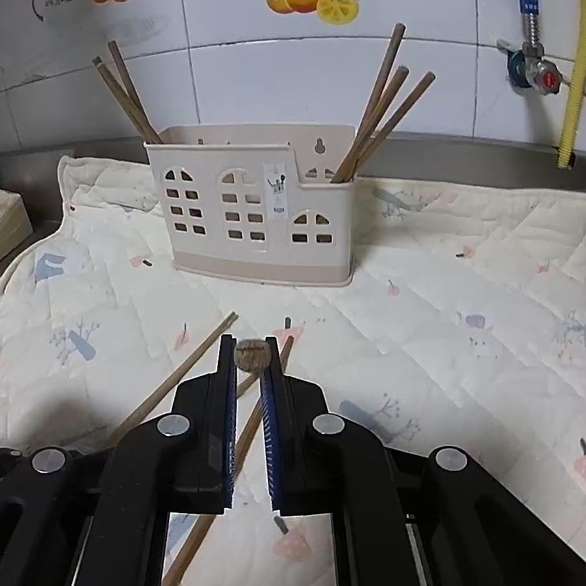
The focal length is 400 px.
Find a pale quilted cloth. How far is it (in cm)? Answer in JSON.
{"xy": [466, 332], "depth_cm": 30.3}
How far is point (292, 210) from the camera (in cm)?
34.9
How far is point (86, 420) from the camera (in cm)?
27.4
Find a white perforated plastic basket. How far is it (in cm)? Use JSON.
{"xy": [252, 206], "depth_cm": 35.8}
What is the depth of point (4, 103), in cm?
54.4
